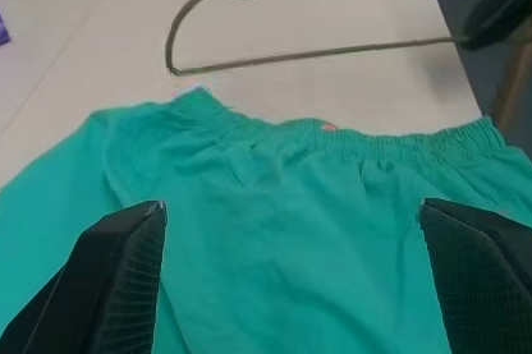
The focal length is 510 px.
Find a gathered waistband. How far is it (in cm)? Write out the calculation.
Location: (455, 145)
Edge pixels: (175, 113), (504, 147)
Apparent size = √((504 − 175)² + (147 − 113)²) = 331 px
True size ≈ 22.5 cm
Depth = focal length × true size / apparent size = 510 × 22.5 / 331 = 34.7 cm
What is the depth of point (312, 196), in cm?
30.8
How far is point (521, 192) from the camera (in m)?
0.304
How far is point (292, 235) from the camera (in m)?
0.288
